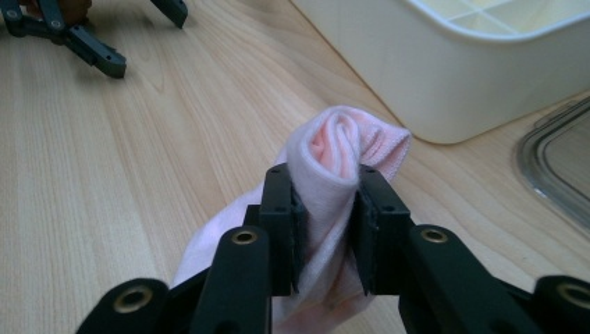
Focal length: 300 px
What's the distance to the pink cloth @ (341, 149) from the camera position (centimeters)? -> In this image, the depth of the pink cloth @ (341, 149) is roughly 9.1cm.
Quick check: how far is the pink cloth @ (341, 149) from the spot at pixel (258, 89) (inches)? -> Measured in 3D, the distance from the pink cloth @ (341, 149) to the spot at pixel (258, 89) is 6.0in.
